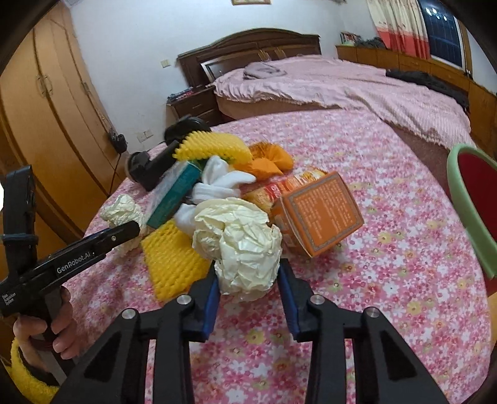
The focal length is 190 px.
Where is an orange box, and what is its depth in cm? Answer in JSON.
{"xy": [322, 215], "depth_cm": 11.6}
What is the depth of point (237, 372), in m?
0.098
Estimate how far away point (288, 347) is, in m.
0.104
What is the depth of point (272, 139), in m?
0.296
